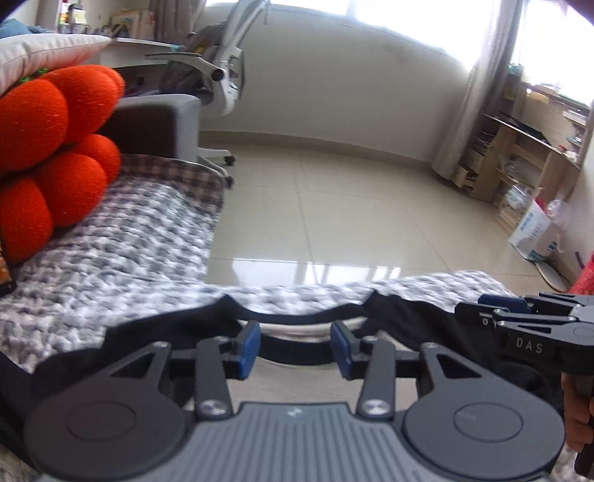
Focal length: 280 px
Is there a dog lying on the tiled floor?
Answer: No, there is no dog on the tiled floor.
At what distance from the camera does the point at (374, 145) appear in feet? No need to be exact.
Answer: 7
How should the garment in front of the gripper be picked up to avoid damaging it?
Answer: Pinch the fabric gently and lift slowly.
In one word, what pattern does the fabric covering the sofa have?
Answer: Checked
